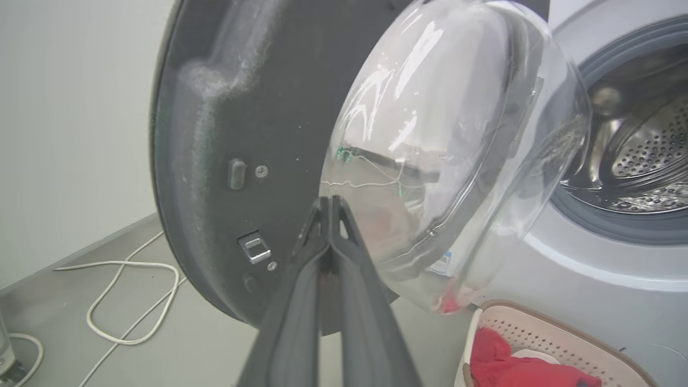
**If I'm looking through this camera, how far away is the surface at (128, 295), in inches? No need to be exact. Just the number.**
25

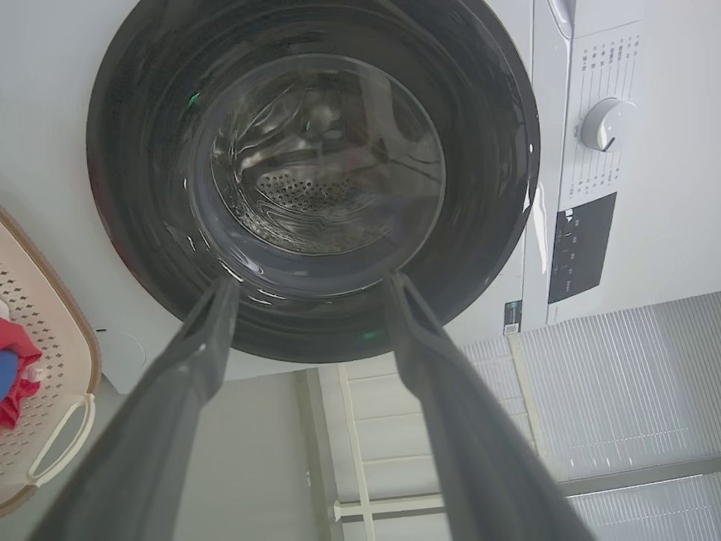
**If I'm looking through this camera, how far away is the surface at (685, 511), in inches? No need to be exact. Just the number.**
60

